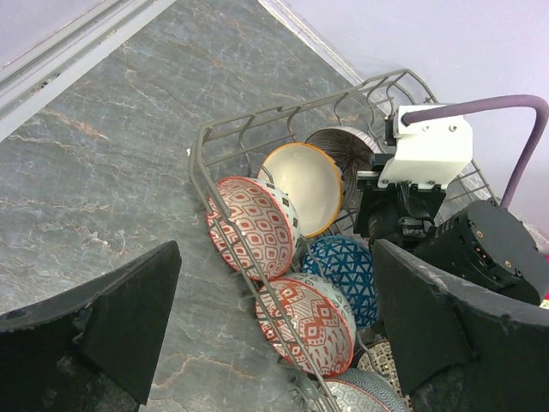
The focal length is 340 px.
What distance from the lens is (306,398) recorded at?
0.377 m

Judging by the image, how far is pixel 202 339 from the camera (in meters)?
0.358

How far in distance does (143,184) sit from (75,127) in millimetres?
96

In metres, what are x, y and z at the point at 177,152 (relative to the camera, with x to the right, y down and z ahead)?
(-0.126, -0.066, 0.416)

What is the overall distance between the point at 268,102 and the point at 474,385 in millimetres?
491

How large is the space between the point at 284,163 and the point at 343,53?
1.052 ft

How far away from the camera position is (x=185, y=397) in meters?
0.333

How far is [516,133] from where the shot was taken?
1.899 ft

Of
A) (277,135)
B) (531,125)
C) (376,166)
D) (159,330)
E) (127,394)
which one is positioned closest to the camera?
(127,394)

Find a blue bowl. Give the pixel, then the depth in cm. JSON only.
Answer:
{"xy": [345, 266], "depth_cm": 37.7}

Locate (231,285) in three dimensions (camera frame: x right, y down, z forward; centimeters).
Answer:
(-5.7, 9.4, 39.2)

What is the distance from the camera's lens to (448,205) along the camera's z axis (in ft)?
2.111

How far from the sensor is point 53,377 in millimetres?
73

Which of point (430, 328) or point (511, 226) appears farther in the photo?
point (511, 226)

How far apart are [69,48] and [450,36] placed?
53.9cm

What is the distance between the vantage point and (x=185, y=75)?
1.502 feet

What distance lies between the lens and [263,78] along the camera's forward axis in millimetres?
525

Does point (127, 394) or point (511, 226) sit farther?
point (511, 226)
